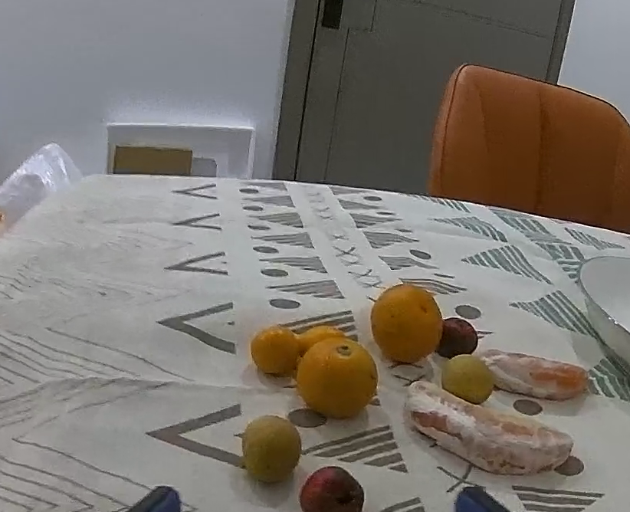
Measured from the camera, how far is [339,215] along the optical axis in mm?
519

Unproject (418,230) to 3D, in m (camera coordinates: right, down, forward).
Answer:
(0.093, -0.024, 0.511)

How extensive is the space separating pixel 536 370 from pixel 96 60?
1.67 m

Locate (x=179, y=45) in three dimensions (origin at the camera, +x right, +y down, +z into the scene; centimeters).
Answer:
(-40.3, -65.1, 162.2)

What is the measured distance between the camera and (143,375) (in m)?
0.27

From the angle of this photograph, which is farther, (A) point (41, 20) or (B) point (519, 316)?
(A) point (41, 20)

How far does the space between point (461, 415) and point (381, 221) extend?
281 mm

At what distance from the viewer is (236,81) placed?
1689mm

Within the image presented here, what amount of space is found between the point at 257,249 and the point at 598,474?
0.28m

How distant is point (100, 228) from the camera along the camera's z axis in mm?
435

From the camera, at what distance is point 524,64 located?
5.727ft

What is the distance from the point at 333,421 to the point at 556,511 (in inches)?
4.46

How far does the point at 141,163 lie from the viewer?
1.70 meters

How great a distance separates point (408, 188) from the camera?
187.3 centimetres

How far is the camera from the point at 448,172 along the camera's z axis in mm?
783

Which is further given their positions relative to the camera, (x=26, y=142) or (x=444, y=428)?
(x=26, y=142)

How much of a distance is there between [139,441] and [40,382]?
0.222 ft

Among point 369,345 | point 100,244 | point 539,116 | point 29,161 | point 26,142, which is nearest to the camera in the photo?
point 369,345

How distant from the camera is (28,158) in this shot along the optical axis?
151.8cm

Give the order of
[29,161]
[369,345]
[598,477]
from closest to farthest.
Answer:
[598,477] → [369,345] → [29,161]

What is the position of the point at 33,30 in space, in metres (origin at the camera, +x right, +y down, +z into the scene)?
(-0.860, -0.741, 1.530)

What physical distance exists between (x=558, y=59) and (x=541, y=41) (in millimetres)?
86

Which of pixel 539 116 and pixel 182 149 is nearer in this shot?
pixel 539 116
